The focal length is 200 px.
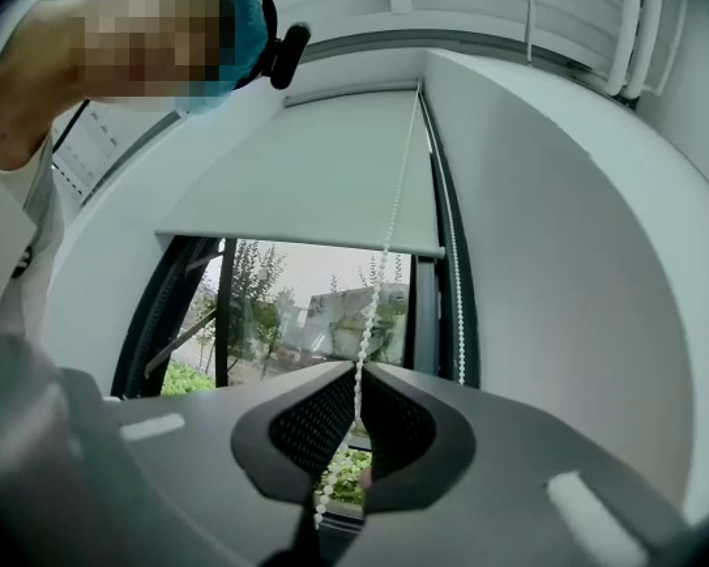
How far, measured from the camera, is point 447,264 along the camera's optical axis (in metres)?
0.294

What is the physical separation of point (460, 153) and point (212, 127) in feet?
2.605

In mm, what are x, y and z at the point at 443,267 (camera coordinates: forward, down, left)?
(310, -26, -148)

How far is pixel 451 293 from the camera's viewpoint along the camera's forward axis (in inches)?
10.44

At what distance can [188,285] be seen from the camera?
0.516 metres

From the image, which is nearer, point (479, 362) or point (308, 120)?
point (479, 362)

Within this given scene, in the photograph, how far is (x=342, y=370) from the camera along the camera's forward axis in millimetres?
95

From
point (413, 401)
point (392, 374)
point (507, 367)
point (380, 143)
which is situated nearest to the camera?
point (413, 401)

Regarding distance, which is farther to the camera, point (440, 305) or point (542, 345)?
point (440, 305)

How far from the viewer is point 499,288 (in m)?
0.186

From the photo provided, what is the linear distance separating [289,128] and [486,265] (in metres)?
0.799

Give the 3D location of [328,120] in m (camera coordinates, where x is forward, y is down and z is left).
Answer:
(0.595, -0.599, 0.103)

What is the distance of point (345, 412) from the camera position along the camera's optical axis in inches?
3.69

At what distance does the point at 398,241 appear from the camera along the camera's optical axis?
13.01 inches

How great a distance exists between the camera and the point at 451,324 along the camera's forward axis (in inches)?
9.86

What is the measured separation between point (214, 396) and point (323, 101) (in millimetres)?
1156

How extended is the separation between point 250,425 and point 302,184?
18.69 inches
